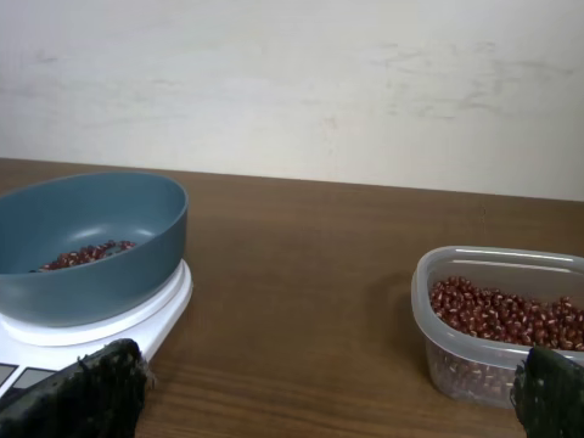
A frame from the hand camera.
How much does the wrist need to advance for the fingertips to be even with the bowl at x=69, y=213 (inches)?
10.6 in
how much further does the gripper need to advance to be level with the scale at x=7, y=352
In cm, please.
14.9 cm
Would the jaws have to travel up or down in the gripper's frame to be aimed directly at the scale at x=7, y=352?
down
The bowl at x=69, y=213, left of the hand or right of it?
left
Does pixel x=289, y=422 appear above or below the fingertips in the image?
below
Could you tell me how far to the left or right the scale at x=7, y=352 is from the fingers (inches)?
9.6 in to the left
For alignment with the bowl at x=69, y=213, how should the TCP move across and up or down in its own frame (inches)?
10.1 in to the left, 3.1 in down
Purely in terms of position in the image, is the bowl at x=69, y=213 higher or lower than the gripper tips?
higher
